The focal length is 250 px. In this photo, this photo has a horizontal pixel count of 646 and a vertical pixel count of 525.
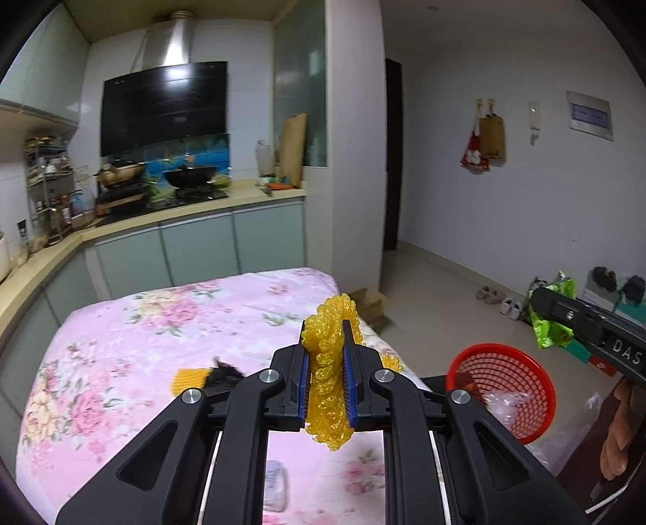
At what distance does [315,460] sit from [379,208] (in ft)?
3.785

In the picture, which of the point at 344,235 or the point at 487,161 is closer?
the point at 344,235

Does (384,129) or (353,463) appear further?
(384,129)

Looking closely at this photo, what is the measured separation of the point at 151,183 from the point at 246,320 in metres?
1.441

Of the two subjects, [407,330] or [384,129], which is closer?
[384,129]

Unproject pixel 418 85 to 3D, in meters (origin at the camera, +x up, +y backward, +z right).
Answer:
(1.741, -1.765, 0.916)

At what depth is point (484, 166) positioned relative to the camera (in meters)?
1.519

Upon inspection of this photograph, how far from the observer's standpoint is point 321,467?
190 mm

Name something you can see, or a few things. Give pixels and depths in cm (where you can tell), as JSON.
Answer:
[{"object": "red mesh basket", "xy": [521, 388]}, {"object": "yellow foam fruit net", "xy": [329, 384]}, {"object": "floral-covered table", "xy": [133, 343], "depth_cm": 32.5}, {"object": "dark scrap", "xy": [222, 376], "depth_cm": 23.6}, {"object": "wrapper", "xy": [549, 327]}]

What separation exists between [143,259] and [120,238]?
156 millimetres

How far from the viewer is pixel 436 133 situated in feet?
6.009

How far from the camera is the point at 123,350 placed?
30.7 cm

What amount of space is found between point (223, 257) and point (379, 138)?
3.132 ft

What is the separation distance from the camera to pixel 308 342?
10.0 cm

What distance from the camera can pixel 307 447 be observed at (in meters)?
0.212

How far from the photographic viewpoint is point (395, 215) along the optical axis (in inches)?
97.78

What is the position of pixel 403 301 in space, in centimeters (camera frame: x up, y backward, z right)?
(-23.6, -169.2, 57.3)

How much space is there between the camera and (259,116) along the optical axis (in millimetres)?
1449
